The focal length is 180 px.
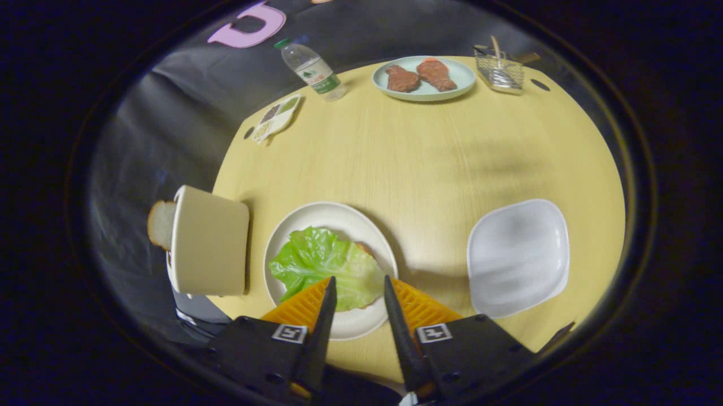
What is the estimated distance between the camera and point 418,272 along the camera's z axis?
199mm

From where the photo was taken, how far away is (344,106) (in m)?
0.341

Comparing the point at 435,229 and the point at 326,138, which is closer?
the point at 435,229

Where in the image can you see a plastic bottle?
(314, 71)

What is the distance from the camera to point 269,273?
25.2 centimetres

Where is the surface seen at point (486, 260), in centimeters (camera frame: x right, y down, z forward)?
(13.3, 6.3, 16.6)

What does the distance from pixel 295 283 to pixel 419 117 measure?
34.6cm

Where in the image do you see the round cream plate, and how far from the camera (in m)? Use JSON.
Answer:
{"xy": [294, 225], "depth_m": 0.268}

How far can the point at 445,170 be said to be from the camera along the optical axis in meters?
0.222

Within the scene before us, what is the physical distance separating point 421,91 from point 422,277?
1.185 feet

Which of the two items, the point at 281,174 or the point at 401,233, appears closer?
the point at 401,233

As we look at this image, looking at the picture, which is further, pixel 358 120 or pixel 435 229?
pixel 358 120

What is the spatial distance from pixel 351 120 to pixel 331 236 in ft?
0.819

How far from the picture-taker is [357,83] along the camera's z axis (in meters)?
0.364

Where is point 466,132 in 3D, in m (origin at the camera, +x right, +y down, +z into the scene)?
(0.150, -0.134, 0.224)

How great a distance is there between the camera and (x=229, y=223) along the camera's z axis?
289mm

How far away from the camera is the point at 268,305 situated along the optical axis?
268 mm

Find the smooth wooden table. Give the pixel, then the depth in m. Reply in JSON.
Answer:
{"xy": [418, 152], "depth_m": 0.243}

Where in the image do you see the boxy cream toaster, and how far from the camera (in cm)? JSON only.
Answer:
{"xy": [208, 242], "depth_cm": 23.7}

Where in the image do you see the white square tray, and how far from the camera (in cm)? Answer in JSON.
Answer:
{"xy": [517, 256], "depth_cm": 15.1}

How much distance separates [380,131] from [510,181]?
0.706ft

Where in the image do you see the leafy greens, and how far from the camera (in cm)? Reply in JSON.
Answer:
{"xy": [322, 263], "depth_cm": 21.7}

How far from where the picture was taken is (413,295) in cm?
11.2
